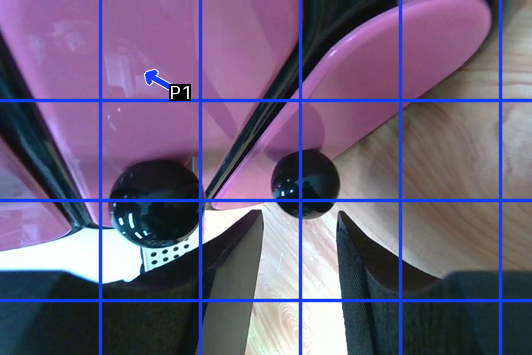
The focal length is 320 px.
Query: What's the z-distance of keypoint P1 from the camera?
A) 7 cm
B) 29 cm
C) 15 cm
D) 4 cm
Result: A)
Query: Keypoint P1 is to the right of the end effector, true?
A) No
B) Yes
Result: A)
